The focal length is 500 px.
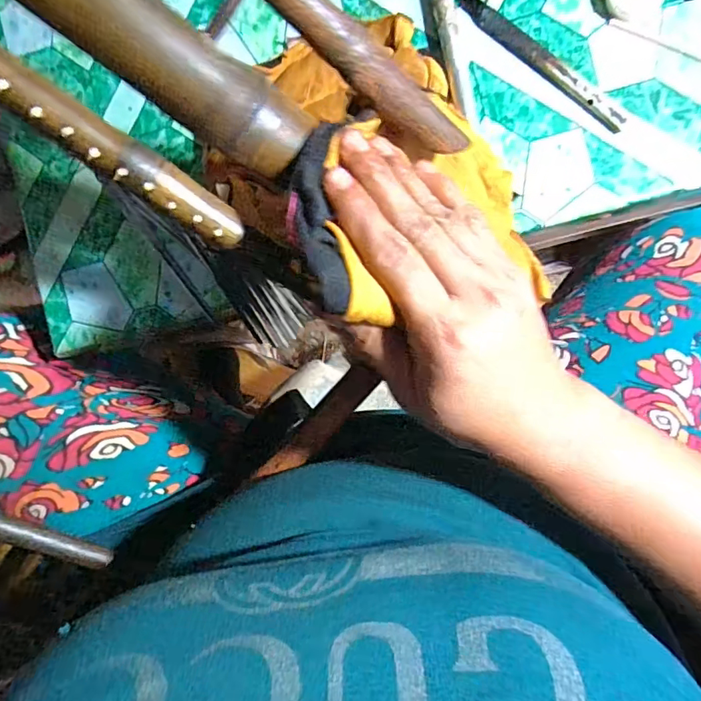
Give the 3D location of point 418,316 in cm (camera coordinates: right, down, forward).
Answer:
(2.6, -1.3, 19.5)

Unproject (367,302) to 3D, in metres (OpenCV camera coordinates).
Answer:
(0.007, -0.019, 0.196)

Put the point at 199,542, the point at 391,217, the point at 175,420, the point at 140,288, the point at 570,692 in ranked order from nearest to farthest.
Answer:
the point at 570,692, the point at 391,217, the point at 199,542, the point at 140,288, the point at 175,420

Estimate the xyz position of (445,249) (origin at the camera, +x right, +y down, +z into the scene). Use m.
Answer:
(0.039, -0.042, 0.207)

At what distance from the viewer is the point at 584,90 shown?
0.991 ft

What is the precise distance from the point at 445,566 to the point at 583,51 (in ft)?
1.016

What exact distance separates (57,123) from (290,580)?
196 mm

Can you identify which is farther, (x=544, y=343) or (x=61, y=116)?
(x=544, y=343)

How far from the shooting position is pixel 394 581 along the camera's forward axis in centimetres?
19.3

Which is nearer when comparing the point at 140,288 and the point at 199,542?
the point at 199,542

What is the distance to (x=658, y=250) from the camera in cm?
40.4

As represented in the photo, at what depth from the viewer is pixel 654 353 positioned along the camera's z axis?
14.98 inches

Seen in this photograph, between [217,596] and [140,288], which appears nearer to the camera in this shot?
[217,596]

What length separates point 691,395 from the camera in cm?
37.6

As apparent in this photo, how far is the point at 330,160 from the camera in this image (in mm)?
208

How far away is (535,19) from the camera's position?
31.0 centimetres

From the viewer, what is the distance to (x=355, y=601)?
187 millimetres

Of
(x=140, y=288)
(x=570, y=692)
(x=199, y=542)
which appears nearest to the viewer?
(x=570, y=692)

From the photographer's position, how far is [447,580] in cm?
19.1

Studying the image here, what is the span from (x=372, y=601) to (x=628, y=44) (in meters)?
0.345

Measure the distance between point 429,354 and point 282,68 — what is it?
231 mm

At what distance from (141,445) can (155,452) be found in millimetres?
11

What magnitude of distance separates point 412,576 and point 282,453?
0.143 metres
